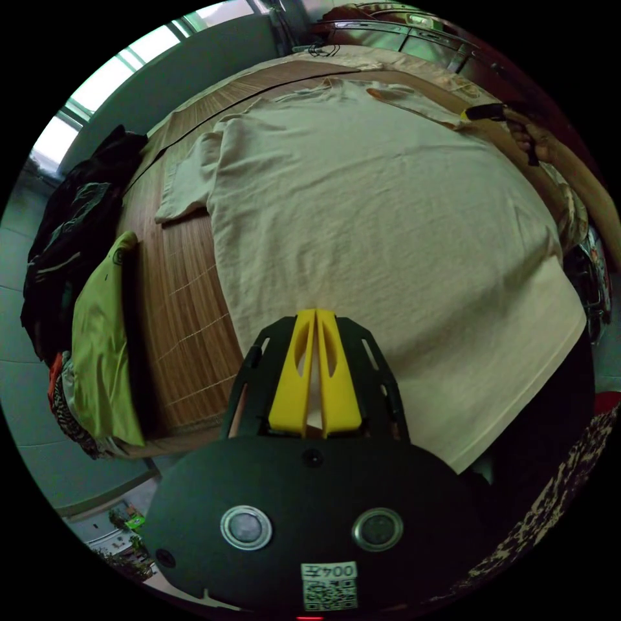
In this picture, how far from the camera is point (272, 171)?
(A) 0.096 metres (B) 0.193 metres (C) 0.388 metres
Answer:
C
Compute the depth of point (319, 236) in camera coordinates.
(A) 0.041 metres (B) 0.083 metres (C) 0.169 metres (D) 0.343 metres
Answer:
D
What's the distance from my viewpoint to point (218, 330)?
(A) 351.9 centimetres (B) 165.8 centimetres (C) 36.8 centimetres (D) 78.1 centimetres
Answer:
C
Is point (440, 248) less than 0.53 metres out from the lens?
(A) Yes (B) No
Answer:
A
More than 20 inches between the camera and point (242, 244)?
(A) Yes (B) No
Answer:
B
